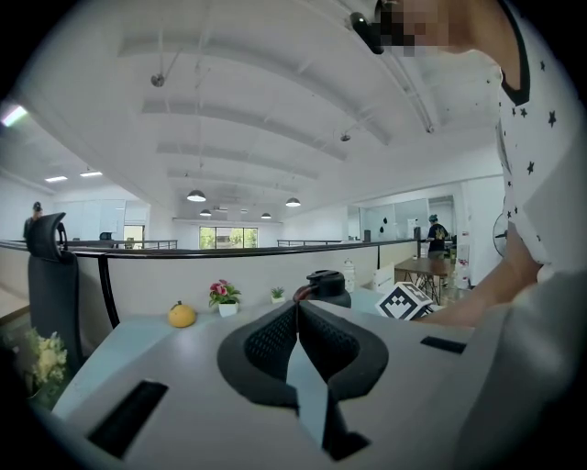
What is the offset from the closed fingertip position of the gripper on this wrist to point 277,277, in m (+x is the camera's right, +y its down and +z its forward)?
(-0.091, 0.167, 0.546)

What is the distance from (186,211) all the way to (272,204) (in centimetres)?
392.2

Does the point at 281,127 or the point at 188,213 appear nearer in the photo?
the point at 281,127

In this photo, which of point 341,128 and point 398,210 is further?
point 398,210

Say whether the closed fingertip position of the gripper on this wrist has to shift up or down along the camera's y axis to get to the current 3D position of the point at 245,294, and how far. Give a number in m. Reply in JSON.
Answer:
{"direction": "down", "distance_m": 0.220}

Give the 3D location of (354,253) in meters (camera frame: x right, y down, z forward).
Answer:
(0.451, 0.159, 0.986)

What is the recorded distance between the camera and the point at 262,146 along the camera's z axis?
3.506 meters

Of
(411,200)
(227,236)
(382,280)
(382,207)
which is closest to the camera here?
(382,280)

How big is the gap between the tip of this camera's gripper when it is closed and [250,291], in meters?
0.555

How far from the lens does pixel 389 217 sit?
4.561m

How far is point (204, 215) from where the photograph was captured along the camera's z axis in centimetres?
510.2

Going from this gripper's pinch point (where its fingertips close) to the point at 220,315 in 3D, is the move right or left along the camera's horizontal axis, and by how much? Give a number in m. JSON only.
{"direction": "left", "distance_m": 0.305}

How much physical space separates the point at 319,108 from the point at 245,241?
5.214 metres

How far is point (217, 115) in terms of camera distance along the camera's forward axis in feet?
7.071

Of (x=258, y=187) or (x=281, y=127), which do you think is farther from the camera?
(x=258, y=187)

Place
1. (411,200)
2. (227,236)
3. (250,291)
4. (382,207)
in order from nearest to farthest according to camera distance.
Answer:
(250,291) < (411,200) < (382,207) < (227,236)

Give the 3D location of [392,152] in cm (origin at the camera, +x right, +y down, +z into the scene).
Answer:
(257.8, -211.3, 291.3)

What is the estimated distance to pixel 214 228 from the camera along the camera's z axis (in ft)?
17.369

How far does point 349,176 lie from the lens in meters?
4.091

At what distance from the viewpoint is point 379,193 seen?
10.936 feet

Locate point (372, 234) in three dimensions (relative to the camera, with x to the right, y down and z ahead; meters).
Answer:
(3.117, 0.073, 5.083)

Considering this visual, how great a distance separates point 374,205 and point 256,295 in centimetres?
559.5

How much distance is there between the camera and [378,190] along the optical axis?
335.8 centimetres

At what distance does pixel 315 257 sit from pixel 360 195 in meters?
3.746

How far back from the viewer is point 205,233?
16.866ft

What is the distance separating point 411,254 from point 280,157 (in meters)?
4.282

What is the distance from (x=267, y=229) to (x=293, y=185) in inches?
86.91
